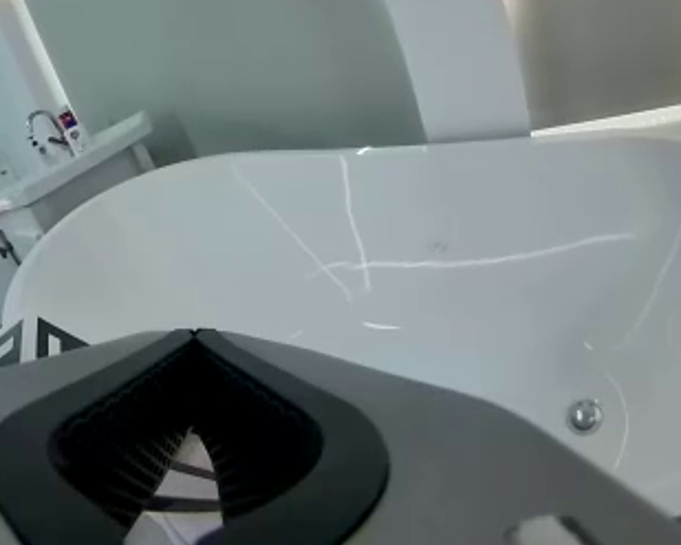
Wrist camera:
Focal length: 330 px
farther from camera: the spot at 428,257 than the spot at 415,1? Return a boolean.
True
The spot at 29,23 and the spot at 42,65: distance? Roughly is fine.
Approx. 10 inches.
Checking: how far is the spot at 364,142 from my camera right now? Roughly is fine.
Approx. 35 inches.
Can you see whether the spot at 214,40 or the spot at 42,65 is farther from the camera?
The spot at 42,65.
